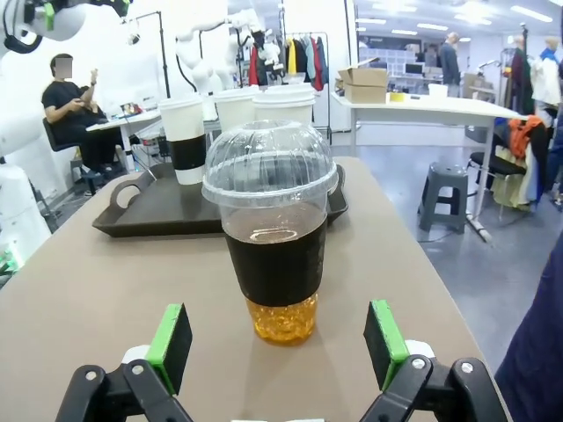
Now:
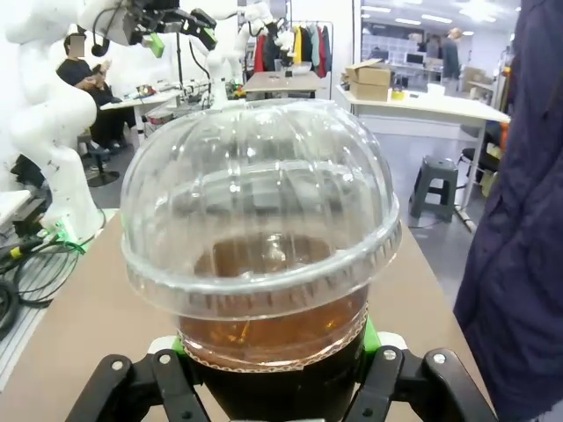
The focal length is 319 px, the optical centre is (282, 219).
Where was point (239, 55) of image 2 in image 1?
[230, 70]
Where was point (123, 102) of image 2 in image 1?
[109, 122]
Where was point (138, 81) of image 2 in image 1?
[123, 99]
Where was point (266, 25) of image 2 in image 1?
[252, 34]
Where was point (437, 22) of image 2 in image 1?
[434, 30]
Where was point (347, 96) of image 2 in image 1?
[342, 101]
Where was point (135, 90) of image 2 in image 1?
[120, 108]
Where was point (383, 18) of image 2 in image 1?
[380, 31]
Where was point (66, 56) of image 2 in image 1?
[53, 78]
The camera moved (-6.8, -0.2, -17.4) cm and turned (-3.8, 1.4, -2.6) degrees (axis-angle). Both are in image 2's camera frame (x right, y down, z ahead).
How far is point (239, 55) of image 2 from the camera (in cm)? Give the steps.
In image 1: (230, 70)
Lens distortion: too large to triangulate
Depth: about 266.4 cm
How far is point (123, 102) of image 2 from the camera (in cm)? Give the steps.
In image 1: (109, 122)
Lens distortion: too large to triangulate
Depth: about 214.2 cm
